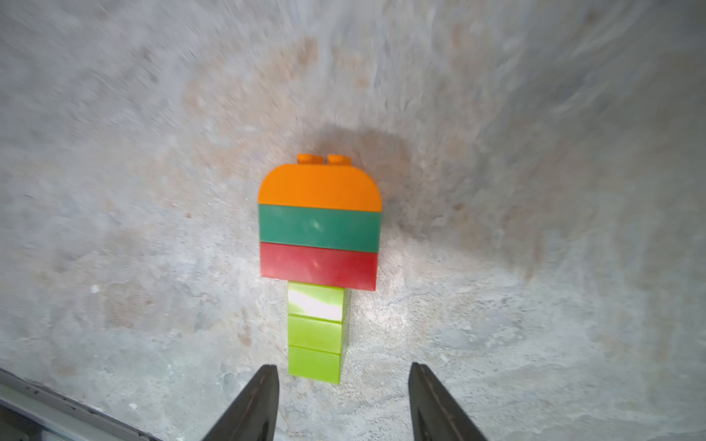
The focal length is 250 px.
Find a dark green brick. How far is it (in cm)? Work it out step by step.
Pixel: (292, 225)
Opposite edges: (259, 224), (379, 232)
Apparent span = sqrt((379 - 259)^2 + (232 - 224)^2) = 120 px
True span: about 6.0 cm
Distance = focal length * true span / apparent span = 250 * 6.0 / 120 = 12.5 cm
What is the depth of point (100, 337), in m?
0.222
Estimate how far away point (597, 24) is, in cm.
11.4
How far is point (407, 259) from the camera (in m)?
0.155
